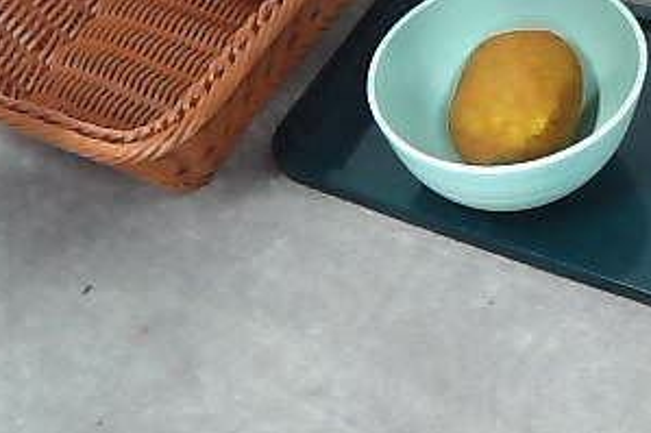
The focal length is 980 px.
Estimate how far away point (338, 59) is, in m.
0.523
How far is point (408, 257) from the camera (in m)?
0.451
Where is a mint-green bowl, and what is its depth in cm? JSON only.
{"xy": [414, 72], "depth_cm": 45.0}
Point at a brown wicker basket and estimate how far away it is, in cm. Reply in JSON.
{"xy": [94, 33], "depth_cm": 56.0}
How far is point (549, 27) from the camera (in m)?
0.454
